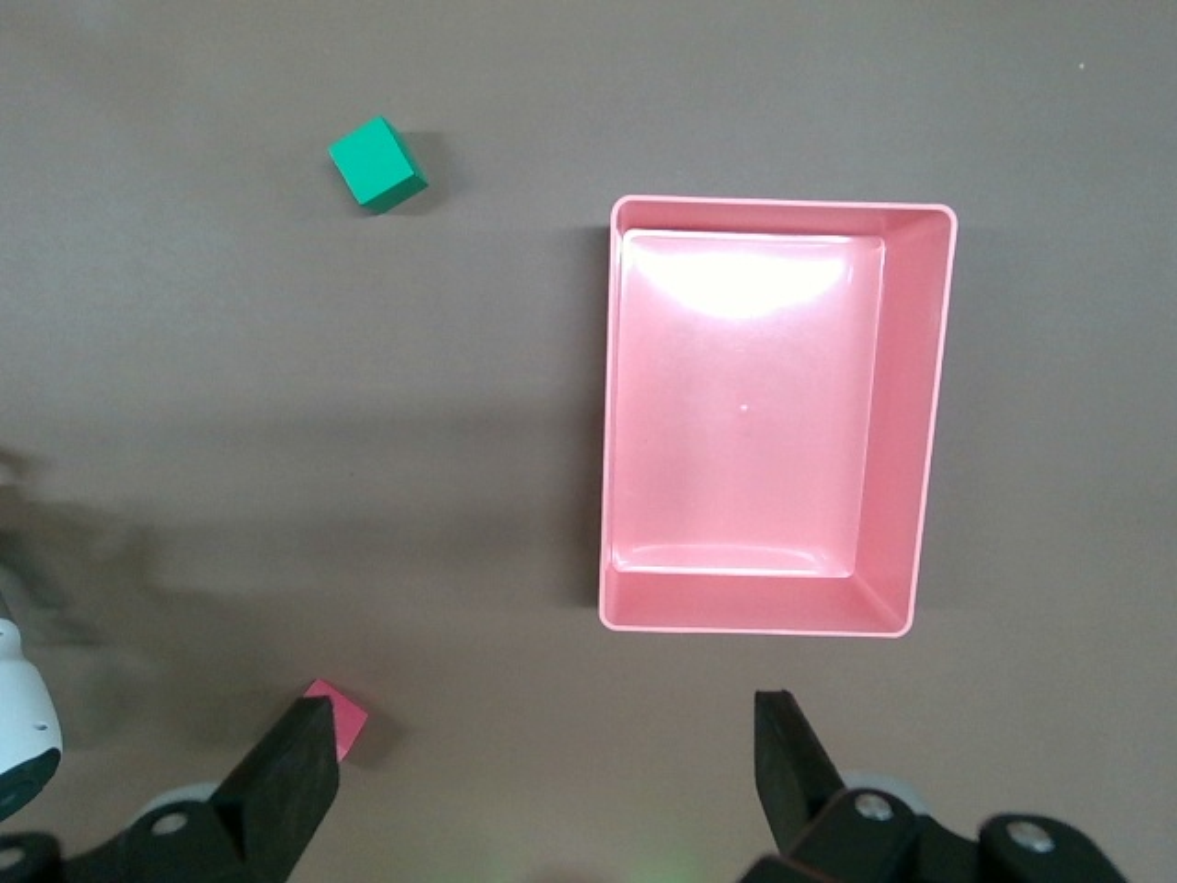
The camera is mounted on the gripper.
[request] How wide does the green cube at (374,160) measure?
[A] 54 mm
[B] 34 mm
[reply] [A] 54 mm
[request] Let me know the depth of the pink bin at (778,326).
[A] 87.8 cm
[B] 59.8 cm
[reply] [B] 59.8 cm
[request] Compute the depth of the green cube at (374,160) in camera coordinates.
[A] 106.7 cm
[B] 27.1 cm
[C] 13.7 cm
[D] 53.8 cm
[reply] [D] 53.8 cm
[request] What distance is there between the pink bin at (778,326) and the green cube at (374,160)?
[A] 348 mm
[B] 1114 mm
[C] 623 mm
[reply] [A] 348 mm
